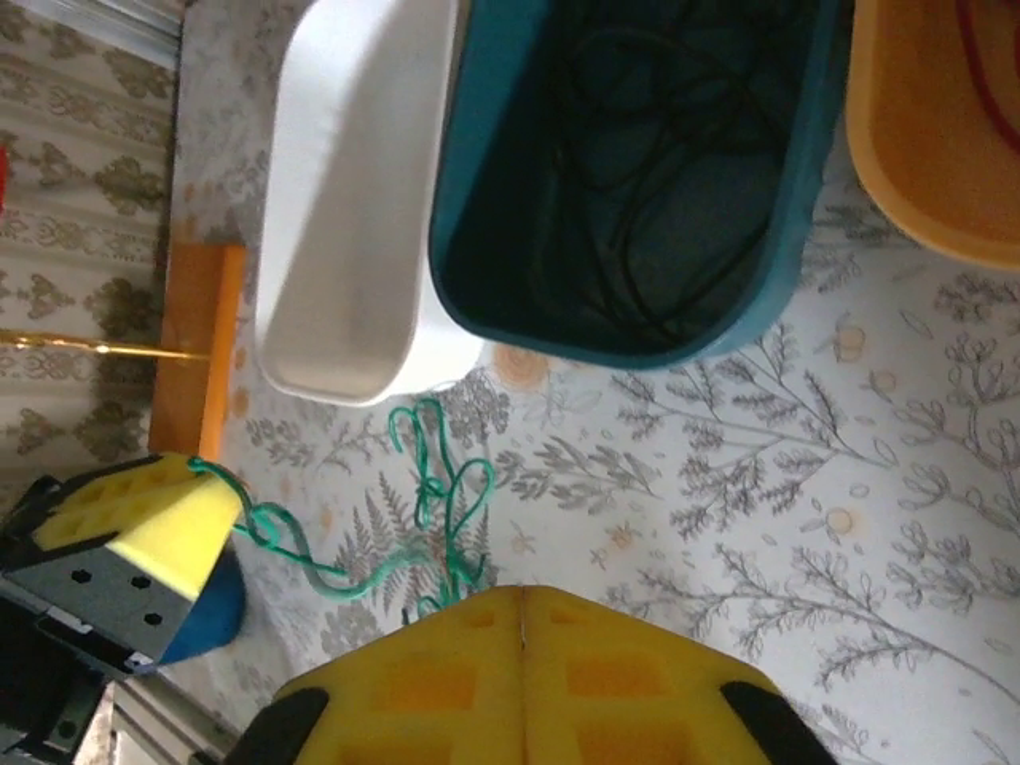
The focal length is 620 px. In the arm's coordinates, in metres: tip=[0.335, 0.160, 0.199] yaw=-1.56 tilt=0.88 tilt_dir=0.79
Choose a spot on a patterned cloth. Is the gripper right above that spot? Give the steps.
Patterned cloth: at (799, 501)
Going straight down, the gripper lands at: (835, 522)
Gap right in the picture ≈ -0.012 m
Gap up in the picture ≈ 0.007 m
Picture right, in the arm's axes = (cos(yaw), sin(yaw)) = (cos(-1.56), sin(-1.56)) = (0.011, -1.000)
Picture up, in the arm's axes = (-sin(yaw), cos(yaw)) = (1.000, 0.011)
Move = gap right * picture right + gap up * picture up = -0.012 * (0.011, -1.000) + 0.007 * (1.000, 0.011) = (0.007, 0.012) m
Target = tip + move = (0.335, 0.160) + (0.007, 0.012) = (0.342, 0.172) m
Length of the move = sqrt(0.007^2 + 0.012^2) = 0.014 m
Lined up (within 0.02 m)? 0.014 < 0.02, so yes
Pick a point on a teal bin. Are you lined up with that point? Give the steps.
Teal bin: at (521, 271)
Going straight down, the gripper lands at: (835, 522)
Gap right in the picture ≈ -0.135 m
Gap up in the picture ≈ 0.123 m
Picture right, in the arm's axes = (cos(yaw), sin(yaw)) = (cos(-1.56), sin(-1.56)) = (0.011, -1.000)
Picture up, in the arm's axes = (-sin(yaw), cos(yaw)) = (1.000, 0.011)
Move = gap right * picture right + gap up * picture up = -0.135 * (0.011, -1.000) + 0.123 * (1.000, 0.011) = (0.122, 0.136) m
Target = tip + move = (0.335, 0.160) + (0.122, 0.136) = (0.457, 0.296) m
Length of the move = sqrt(0.122^2 + 0.136^2) = 0.183 m
Lined up (within 0.02 m)? 0.183 >= 0.02, so no
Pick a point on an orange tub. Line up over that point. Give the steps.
Orange tub: at (933, 160)
Going straight down, the gripper lands at: (835, 522)
Gap right in the picture ≈ 0.045 m
Gap up in the picture ≈ 0.122 m
Picture right, in the arm's axes = (cos(yaw), sin(yaw)) = (cos(-1.56), sin(-1.56)) = (0.011, -1.000)
Picture up, in the arm's axes = (-sin(yaw), cos(yaw)) = (1.000, 0.011)
Move = gap right * picture right + gap up * picture up = 0.045 * (0.011, -1.000) + 0.122 * (1.000, 0.011) = (0.122, -0.044) m
Target = tip + move = (0.335, 0.160) + (0.122, -0.044) = (0.457, 0.116) m
Length of the move = sqrt(0.122^2 + (-0.044)^2) = 0.130 m
Lined up to begin with (within 0.02 m)? 0.130 >= 0.02, so no
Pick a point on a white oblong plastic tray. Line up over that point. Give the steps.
White oblong plastic tray: at (356, 330)
Going straight down, the gripper lands at: (835, 522)
Gap right in the picture ≈ -0.292 m
Gap up in the picture ≈ 0.119 m
Picture right, in the arm's axes = (cos(yaw), sin(yaw)) = (cos(-1.56), sin(-1.56)) = (0.011, -1.000)
Picture up, in the arm's axes = (-sin(yaw), cos(yaw)) = (1.000, 0.011)
Move = gap right * picture right + gap up * picture up = -0.292 * (0.011, -1.000) + 0.119 * (1.000, 0.011) = (0.116, 0.293) m
Target = tip + move = (0.335, 0.160) + (0.116, 0.293) = (0.451, 0.453) m
Length of the move = sqrt(0.116^2 + 0.293^2) = 0.315 m
Lined up to begin with (within 0.02 m)? 0.315 >= 0.02, so no
